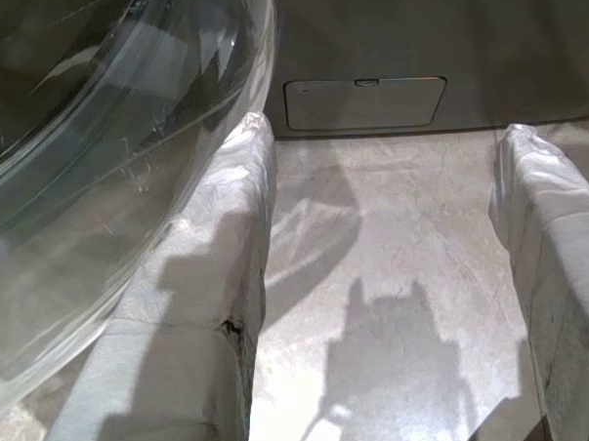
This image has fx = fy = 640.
The 3D distance between the point at column 432, row 397 and the point at column 510, row 427 comes to 84 mm.
The 3D distance between the point at column 21, row 422 and the point at column 420, row 60 comes to 538 mm.
From the camera's viewpoint, the closer of the point at column 291, row 49 and the point at column 21, row 422 is the point at column 291, row 49.
The depth of the point at column 403, row 22 is 519 mm.
The distance from the camera to the point at column 510, row 427 is 643 mm.
The point at column 420, row 60 has a depth from the camera of 578 mm.
The picture puts the point at column 432, row 397 at a depth of 656 mm.
